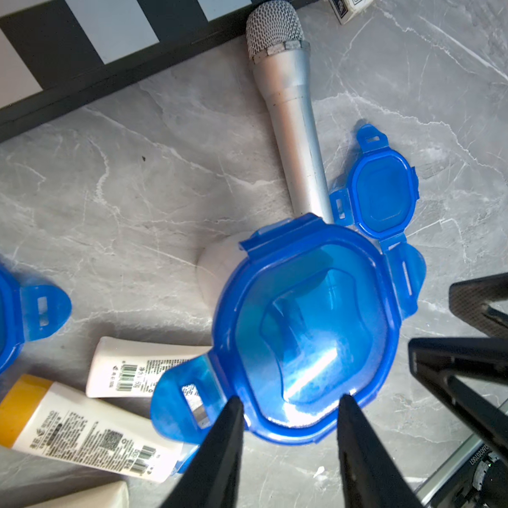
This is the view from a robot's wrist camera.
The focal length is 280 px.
Question: Can you tell me how I should move the hand, sideways, vertically and forward or back, to get to the silver microphone near <277, 45>? I need it in centimeters. Just the number. Count left and down and forward as positive.
Answer: 1.0, -11.8, 17.8

Question: Quick one: lateral offset from the jaws to the blue lid near <316, 300>? I need it in centimeters. Just the number. Use signs: + is left.
Answer: -1.0

Question: To center the gripper's aim on the blue lid near <316, 300>, which vertical direction in the camera picture?
Answer: up

Question: how much further forward from fingertips to the blue lid near <316, 300>
I need it in centimeters. Just the number.
Answer: 3.0

